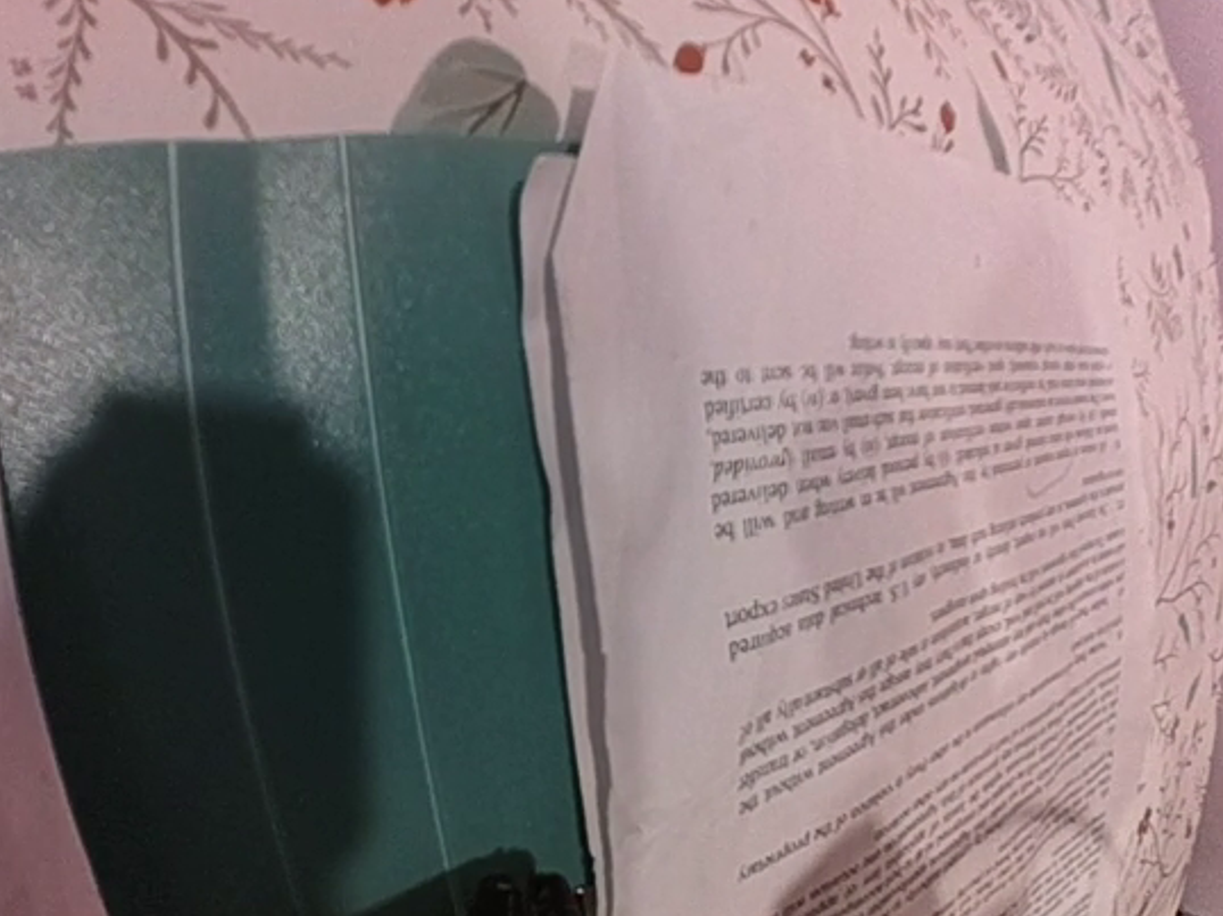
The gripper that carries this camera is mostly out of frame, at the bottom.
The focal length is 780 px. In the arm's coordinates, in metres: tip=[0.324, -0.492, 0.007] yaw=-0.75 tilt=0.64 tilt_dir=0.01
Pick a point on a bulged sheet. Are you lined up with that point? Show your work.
Bulged sheet: at (837, 371)
Where the gripper would land if lowered vertically: (514, 901)
Offset right in the picture ≈ 0.058 m
Offset up in the picture ≈ 0.074 m
Picture right, in the arm's axes = (cos(yaw), sin(yaw)) = (cos(-0.75), sin(-0.75)) = (0.732, -0.682)
Picture up, in the arm's axes = (-sin(yaw), cos(yaw)) = (0.682, 0.732)
Move = offset right × picture right + offset up × picture up = 0.058 × (0.732, -0.682) + 0.074 × (0.682, 0.732) = (0.093, 0.015) m
Target = tip + move = (0.324, -0.492) + (0.093, 0.015) = (0.417, -0.477) m
Distance to move = √(0.093² + 0.015²) = 0.094 m
Lined up (within 0.02 m)? 0.094 ≥ 0.02, so no
